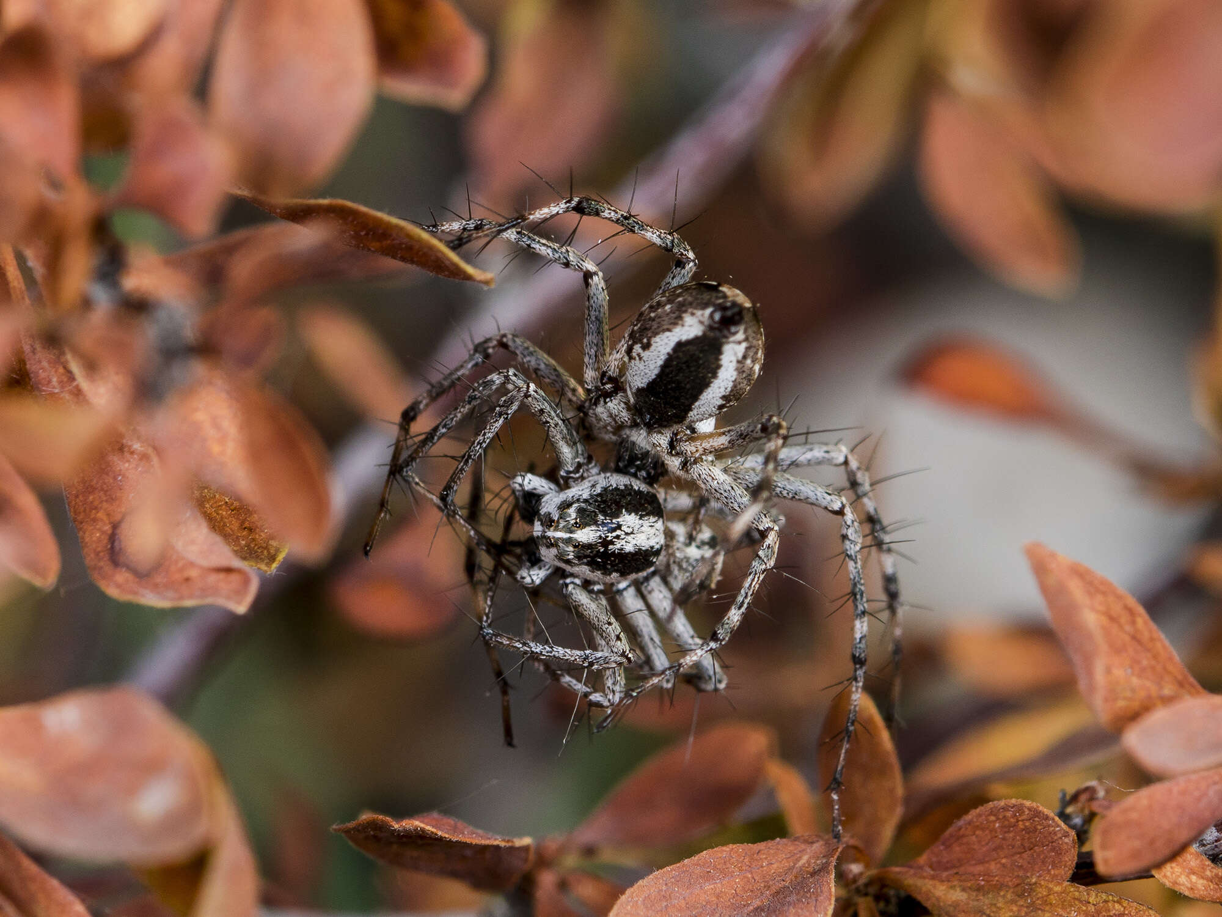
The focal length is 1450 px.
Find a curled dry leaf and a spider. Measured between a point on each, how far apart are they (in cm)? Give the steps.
Curled dry leaf: pixel (373, 233), depth ≈ 3.0 cm
Spider: pixel (649, 446), depth ≈ 3.8 cm
Offset across the image ≈ 0.7 cm
Depth offset = 3.8 − 3.0 = 0.8 cm
Distance = √(offset across the image² + depth offset²) = √(0.7² + 0.8²) = 1.1 cm
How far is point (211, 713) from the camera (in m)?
0.049
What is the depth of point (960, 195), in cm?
4.7
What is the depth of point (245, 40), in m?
0.032
